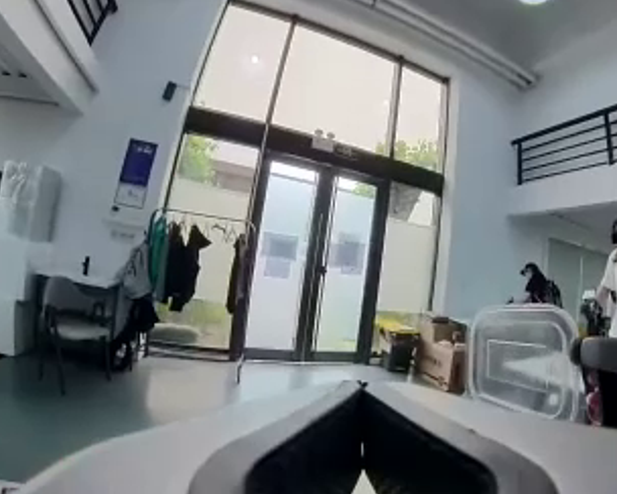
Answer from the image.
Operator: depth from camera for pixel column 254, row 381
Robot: Roughly 289.7 centimeters.
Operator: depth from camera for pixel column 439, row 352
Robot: Roughly 319.3 centimeters.
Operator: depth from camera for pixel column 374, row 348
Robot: Roughly 378.9 centimeters.
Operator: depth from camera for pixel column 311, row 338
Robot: Roughly 362.8 centimeters.
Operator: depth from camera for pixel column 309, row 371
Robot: Roughly 336.7 centimeters.
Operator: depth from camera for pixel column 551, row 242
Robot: Roughly 439.9 centimeters.
